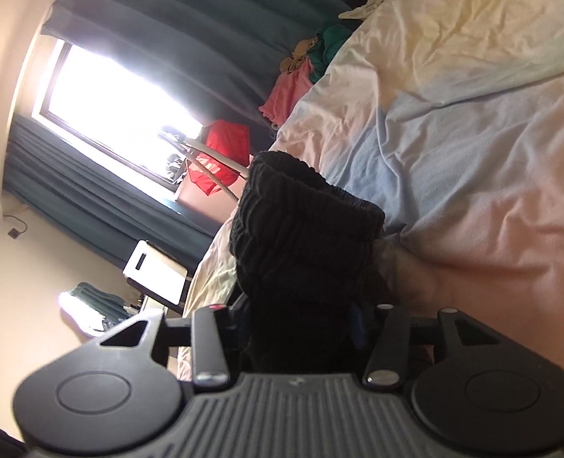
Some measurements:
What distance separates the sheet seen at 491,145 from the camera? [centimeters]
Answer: 17.1
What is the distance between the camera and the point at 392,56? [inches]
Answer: 15.5
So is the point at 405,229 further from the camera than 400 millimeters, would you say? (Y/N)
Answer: N.
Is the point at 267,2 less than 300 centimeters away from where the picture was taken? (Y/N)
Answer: Y.
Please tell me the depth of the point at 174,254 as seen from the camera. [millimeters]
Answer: 2120
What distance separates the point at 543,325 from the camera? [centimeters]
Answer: 10.7
